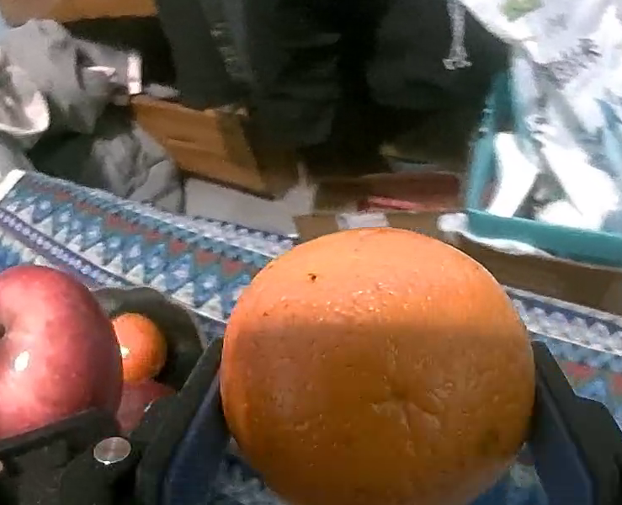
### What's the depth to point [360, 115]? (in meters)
0.723 meters

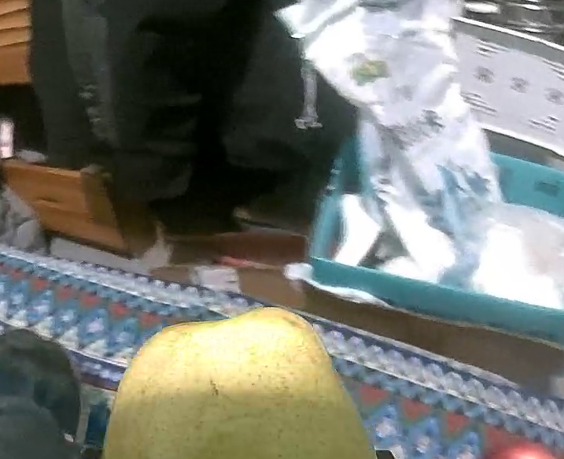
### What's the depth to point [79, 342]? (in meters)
0.428 meters

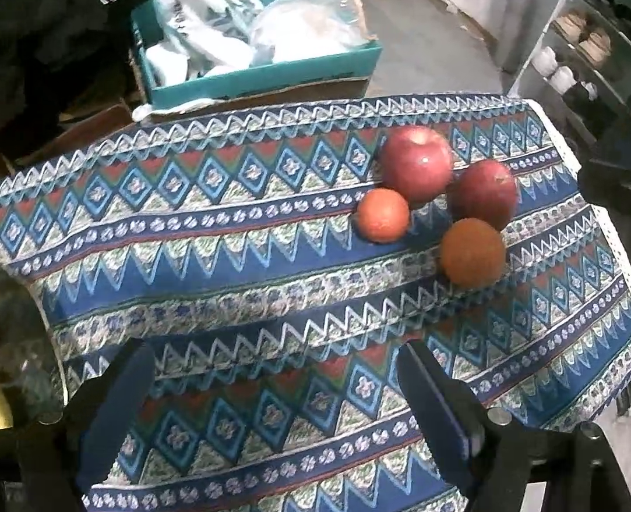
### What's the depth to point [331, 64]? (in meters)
0.464 meters

